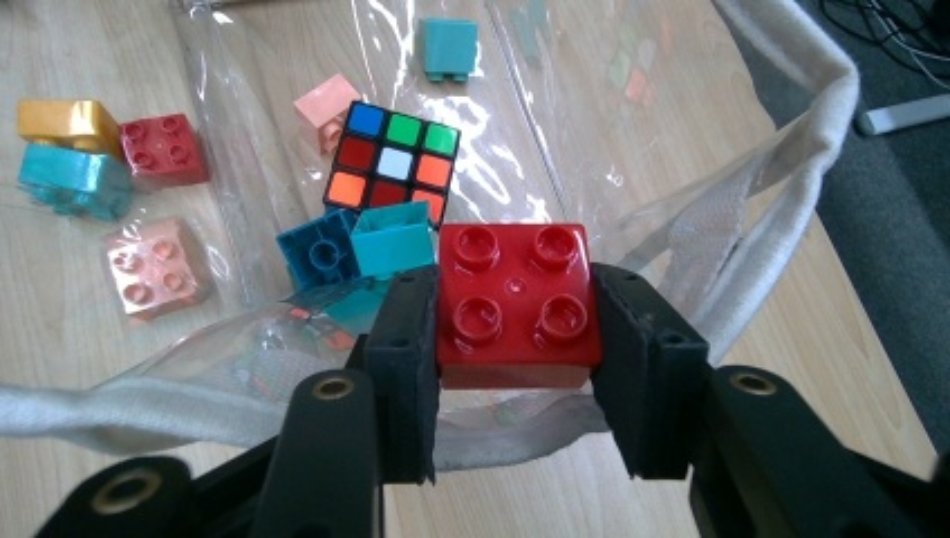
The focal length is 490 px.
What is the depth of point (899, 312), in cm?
118.7
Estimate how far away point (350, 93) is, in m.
0.262
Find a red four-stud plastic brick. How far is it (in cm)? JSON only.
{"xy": [518, 335], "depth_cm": 9.1}
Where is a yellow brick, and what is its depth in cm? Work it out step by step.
Pixel: (68, 124)
Edge pixels: (68, 147), (78, 101)
Span in pixels = sqrt((78 - 68)^2 + (147 - 101)^2) = 47 px
Actual span: about 2.2 cm
Distance = focal length * actual span / span in pixels = 490 * 2.2 / 47 = 22.9 cm
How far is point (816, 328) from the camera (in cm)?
33.9
